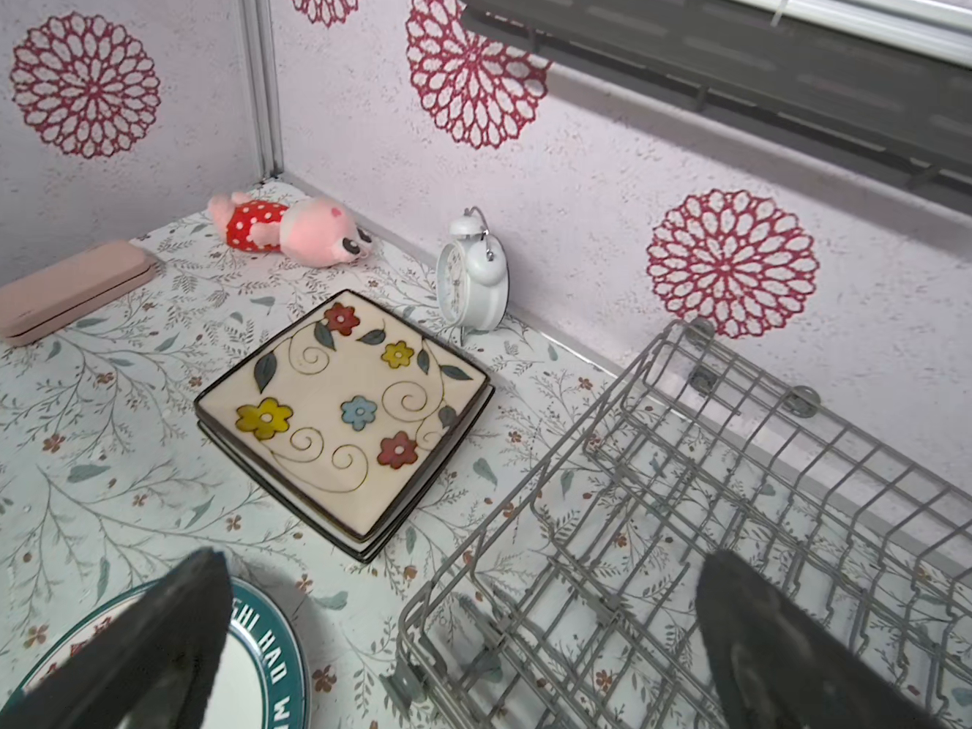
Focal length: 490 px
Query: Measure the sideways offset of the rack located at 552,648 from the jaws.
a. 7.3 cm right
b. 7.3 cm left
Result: a
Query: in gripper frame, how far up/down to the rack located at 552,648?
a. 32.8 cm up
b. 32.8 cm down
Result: b
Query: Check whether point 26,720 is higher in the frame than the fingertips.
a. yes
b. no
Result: b
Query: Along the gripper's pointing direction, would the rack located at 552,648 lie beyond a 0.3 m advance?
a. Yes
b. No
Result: b
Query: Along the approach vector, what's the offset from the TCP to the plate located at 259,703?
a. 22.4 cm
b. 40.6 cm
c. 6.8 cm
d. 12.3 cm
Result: d
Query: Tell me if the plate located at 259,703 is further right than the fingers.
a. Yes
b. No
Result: b
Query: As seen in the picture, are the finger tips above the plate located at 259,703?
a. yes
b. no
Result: a
